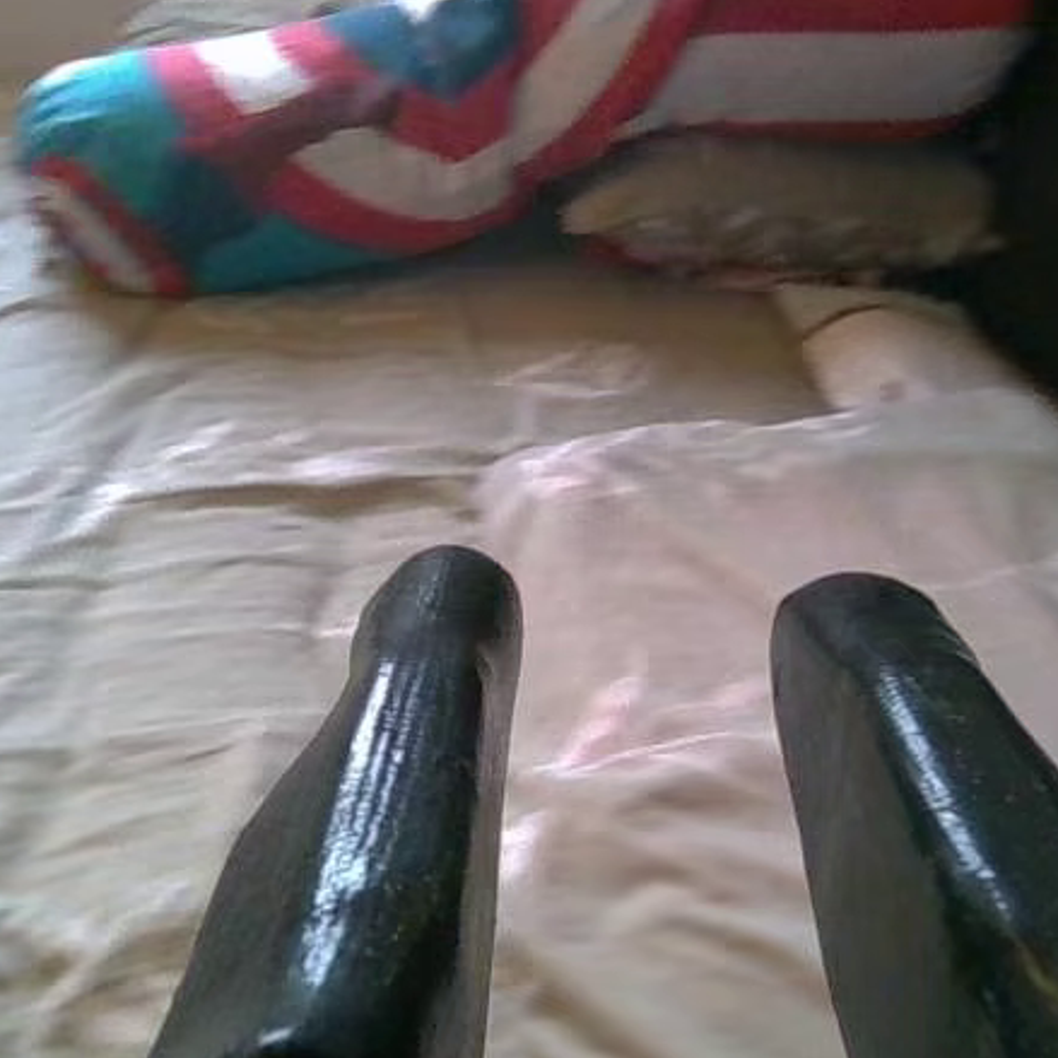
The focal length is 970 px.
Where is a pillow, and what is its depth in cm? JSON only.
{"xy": [680, 201], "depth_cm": 83.3}
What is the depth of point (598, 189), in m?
0.824
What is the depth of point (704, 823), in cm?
36.6
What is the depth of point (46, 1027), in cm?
38.1
